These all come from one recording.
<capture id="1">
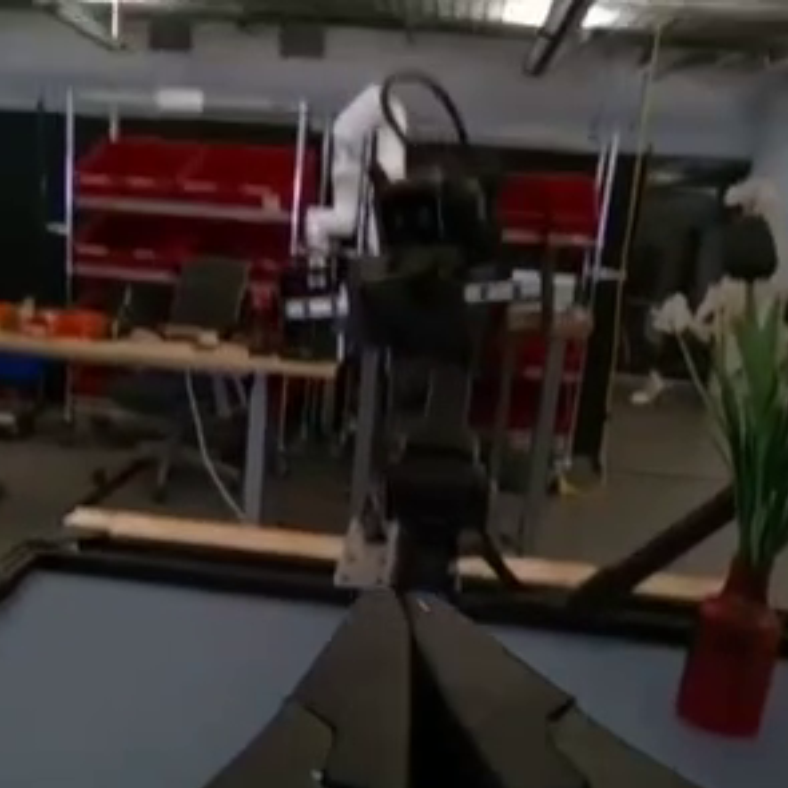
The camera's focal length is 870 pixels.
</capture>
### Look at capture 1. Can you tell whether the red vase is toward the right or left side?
right

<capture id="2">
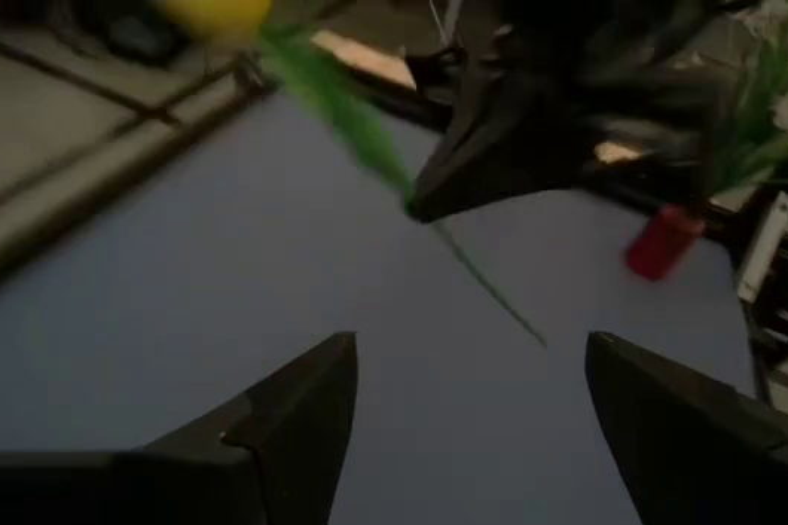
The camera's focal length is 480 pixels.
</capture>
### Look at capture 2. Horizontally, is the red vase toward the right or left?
right

